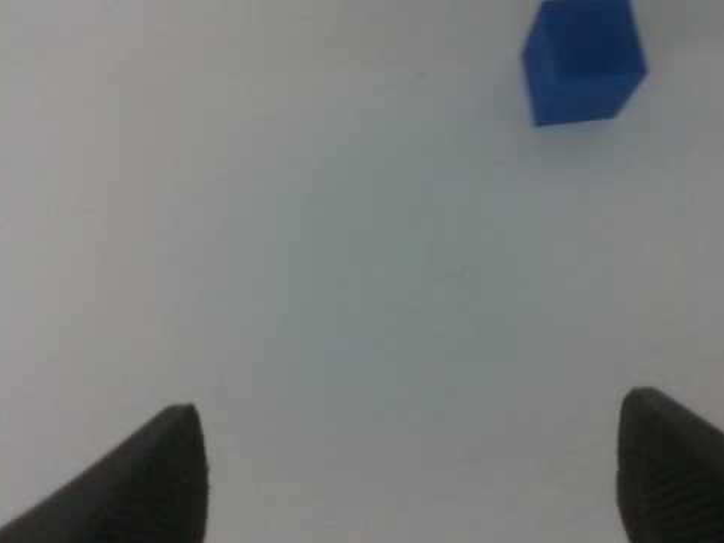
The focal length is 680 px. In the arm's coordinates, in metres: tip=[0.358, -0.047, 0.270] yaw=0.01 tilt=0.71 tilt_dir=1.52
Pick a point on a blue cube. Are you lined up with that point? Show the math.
Blue cube: at (585, 70)
Where the gripper would land if lowered vertically: (392, 483)
Error right in the image ≈ 0.111 m
Error up in the image ≈ 0.211 m
Image right, in the arm's axes = (cos(yaw), sin(yaw)) = (cos(0.01), sin(0.01)) = (1.000, 0.010)
Image up, in the arm's axes = (-sin(yaw), cos(yaw)) = (-0.010, 1.000)
Move = error right · image right + error up · image up = 0.111 · (1.000, 0.010) + 0.211 · (-0.010, 1.000) = (0.109, 0.212) m
Goal = tip + move = (0.358, -0.047) + (0.109, 0.212) = (0.467, 0.165) m
Distance to move = √(0.109² + 0.212²) = 0.238 m
Lined up (within 0.02 m)? 0.238 ≥ 0.02, so no
